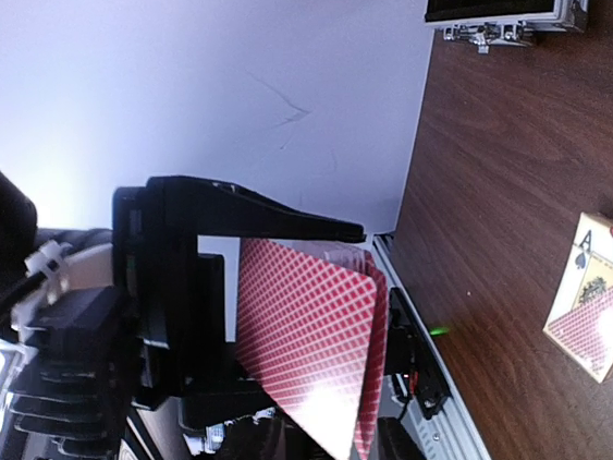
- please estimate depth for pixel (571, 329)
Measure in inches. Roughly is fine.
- 8in
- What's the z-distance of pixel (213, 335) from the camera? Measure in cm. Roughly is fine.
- 19cm
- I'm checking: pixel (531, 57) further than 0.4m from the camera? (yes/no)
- No
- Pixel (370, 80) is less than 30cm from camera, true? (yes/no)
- No
